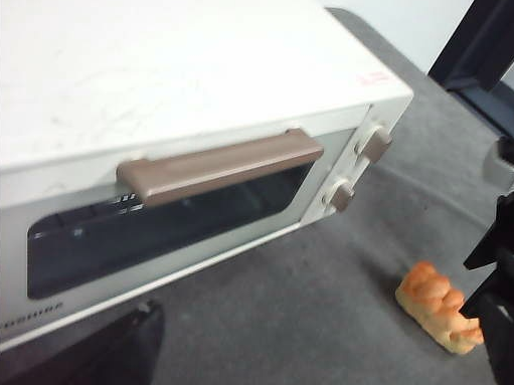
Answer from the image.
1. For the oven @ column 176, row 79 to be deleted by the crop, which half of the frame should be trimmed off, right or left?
Left
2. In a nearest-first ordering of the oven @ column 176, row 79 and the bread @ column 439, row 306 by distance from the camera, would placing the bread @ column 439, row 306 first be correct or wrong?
Wrong
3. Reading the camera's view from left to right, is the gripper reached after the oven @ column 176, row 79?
Yes
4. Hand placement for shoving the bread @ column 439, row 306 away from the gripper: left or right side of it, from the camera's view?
Left
